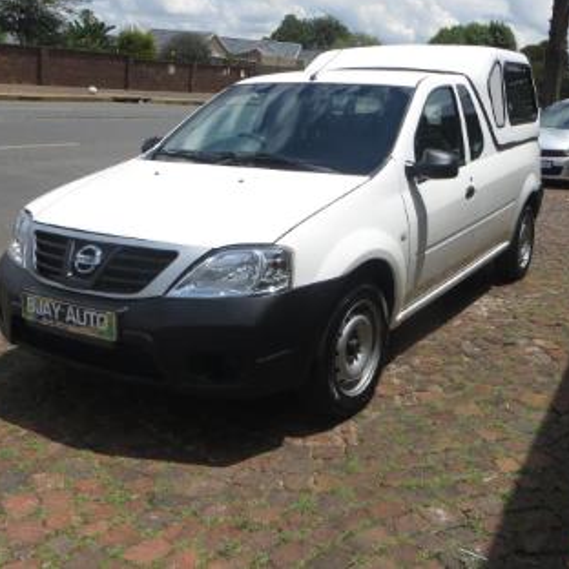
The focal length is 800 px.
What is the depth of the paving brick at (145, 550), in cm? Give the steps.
Edge pixels: (127, 561), (169, 542)
Actual size ≈ 17.3 cm
Size in the image = √((169 - 127)² + (561 - 542)²) = 46 px
Depth = focal length × actual size / size in the image = 800 × 17.3 / 46 = 300.9 cm
